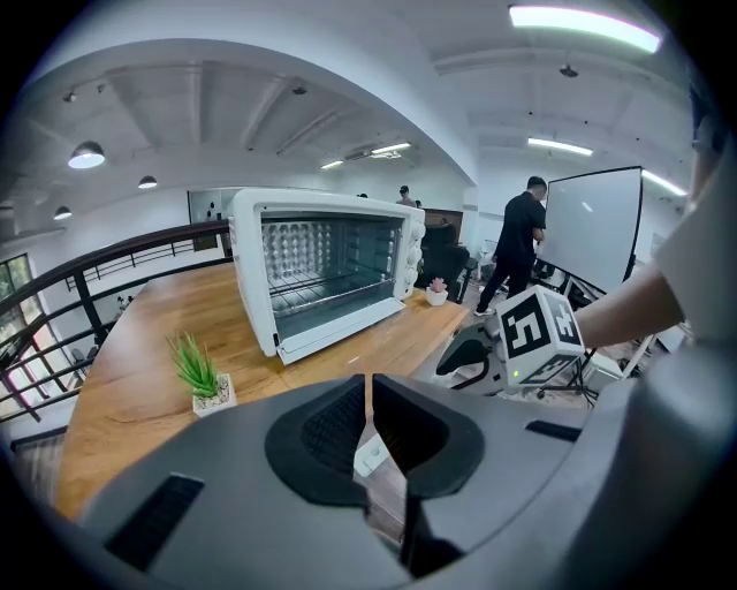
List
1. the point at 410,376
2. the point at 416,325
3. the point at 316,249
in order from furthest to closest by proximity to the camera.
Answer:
the point at 316,249 → the point at 416,325 → the point at 410,376

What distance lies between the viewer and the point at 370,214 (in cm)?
32.0

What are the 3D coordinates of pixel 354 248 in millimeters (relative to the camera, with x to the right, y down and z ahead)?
(-43, -139, 542)

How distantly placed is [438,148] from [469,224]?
2619 millimetres

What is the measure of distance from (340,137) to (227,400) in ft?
17.961

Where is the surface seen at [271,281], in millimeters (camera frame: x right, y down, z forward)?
(-270, -29, 452)

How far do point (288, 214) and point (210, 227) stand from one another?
3.047 ft

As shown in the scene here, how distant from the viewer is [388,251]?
44.5 centimetres

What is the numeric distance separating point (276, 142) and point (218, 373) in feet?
19.095

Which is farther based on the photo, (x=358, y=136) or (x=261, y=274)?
(x=358, y=136)

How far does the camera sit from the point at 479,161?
330.2 cm

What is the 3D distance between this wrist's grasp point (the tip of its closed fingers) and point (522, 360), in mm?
139

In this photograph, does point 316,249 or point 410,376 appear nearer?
point 410,376

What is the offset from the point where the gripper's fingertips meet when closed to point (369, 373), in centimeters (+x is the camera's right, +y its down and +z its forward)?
(-0.5, 8.4, 16.5)

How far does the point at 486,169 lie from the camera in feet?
10.752

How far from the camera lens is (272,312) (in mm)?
246

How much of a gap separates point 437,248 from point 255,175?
5789mm

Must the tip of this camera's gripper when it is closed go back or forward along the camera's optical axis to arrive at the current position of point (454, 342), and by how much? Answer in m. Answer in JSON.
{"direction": "forward", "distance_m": 0.140}

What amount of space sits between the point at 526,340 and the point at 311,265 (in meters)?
0.537

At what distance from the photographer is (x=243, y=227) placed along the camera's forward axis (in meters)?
0.174

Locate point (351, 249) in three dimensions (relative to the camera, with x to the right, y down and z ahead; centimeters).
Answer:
(-5.1, -13.8, 55.1)

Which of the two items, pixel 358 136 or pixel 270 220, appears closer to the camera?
pixel 270 220

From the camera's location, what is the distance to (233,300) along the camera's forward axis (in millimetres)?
450

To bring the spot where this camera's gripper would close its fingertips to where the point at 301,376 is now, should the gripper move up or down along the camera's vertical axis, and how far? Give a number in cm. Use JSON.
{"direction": "down", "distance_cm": 8.4}

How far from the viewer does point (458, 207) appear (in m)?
4.054

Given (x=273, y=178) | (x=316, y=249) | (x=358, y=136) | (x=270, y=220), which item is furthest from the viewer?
(x=273, y=178)

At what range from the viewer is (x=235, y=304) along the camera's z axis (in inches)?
16.89
